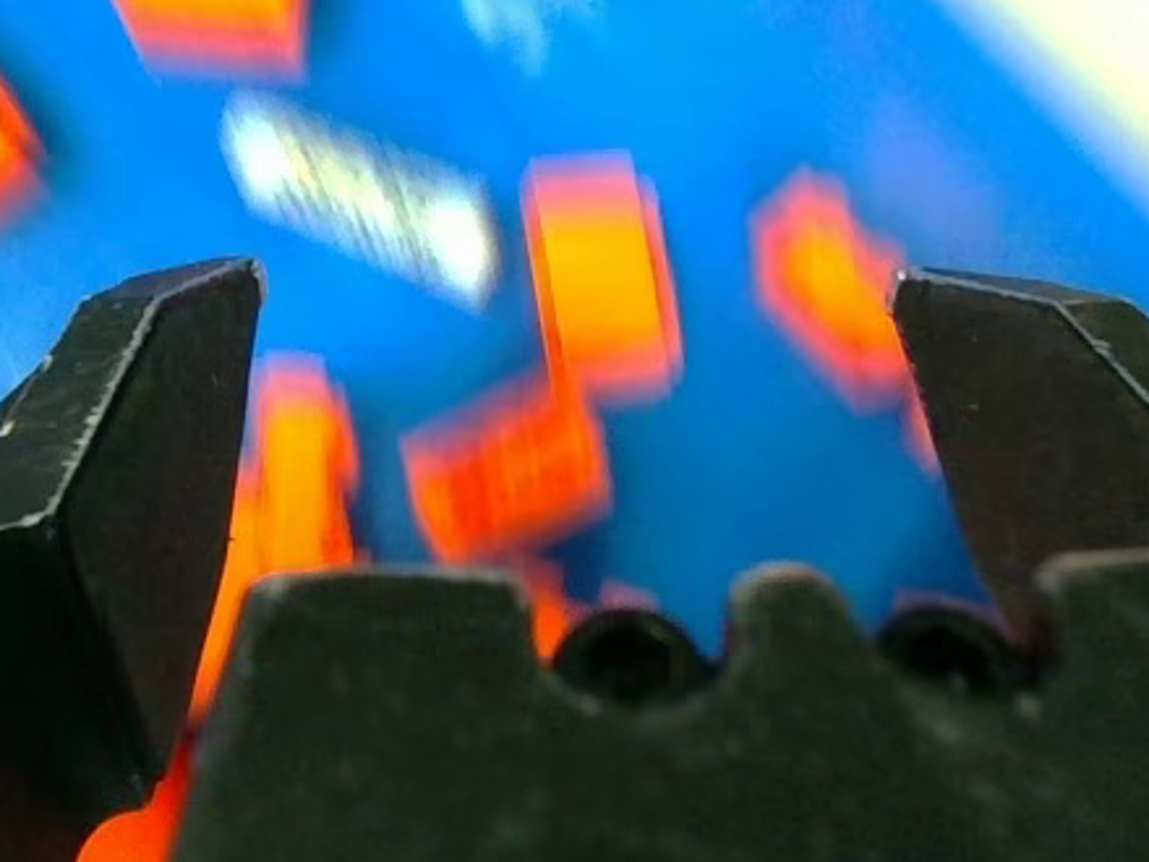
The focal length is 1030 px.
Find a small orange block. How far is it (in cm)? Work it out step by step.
Location: (591, 215)
Endpoints: (537, 287), (666, 267)
Apparent span = √((666 - 537)² + (287 - 267)²) = 131 px
Real span ≈ 2.5 cm
Distance = focal length · real span / apparent span = 1030 · 2.5 / 131 = 19.7 cm
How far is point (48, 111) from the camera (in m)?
0.186
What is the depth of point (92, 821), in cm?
6.6
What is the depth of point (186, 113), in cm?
18.9
